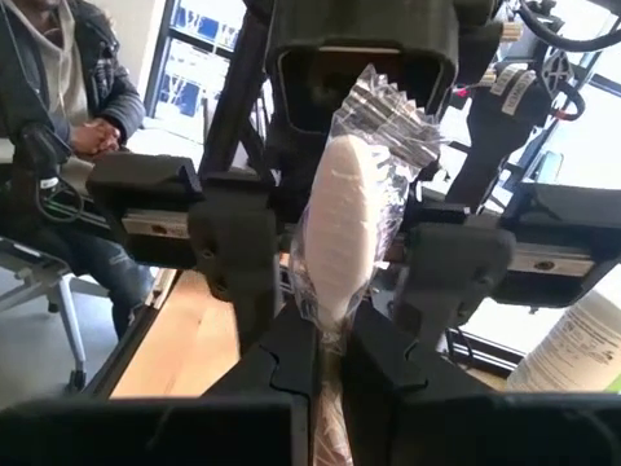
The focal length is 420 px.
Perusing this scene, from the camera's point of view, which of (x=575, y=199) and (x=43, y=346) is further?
(x=43, y=346)

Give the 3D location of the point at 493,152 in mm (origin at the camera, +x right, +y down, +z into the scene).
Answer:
(208, -92, 488)

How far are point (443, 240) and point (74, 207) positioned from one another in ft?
1.969

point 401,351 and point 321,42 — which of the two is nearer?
point 401,351

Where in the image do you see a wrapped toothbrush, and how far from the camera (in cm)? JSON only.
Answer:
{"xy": [347, 212], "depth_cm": 8.9}

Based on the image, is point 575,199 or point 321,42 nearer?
point 321,42

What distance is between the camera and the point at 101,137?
1.164 meters

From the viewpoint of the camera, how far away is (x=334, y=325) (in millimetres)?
86

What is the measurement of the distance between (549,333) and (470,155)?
27.8 centimetres

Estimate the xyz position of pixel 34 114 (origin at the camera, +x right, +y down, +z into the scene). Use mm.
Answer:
(-352, -151, 509)

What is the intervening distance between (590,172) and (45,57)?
3929mm

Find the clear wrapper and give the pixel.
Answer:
(321, 322)

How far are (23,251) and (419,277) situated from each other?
4.245 ft

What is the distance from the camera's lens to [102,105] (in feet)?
4.232

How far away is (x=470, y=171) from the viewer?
517 mm

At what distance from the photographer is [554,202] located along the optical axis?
0.460 ft

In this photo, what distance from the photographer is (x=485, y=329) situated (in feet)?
2.514

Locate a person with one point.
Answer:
(49, 101)

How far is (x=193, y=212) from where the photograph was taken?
0.138 meters

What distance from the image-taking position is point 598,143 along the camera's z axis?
137.05 inches
